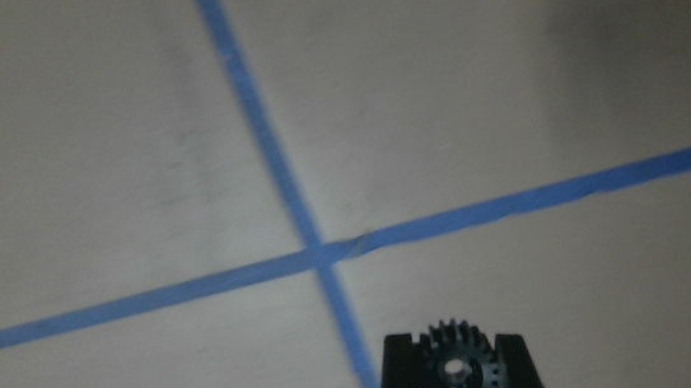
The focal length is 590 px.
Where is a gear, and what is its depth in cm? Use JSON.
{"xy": [460, 372], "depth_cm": 14.0}
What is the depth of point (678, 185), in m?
0.243
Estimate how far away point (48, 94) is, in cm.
25.6
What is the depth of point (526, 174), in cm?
24.7
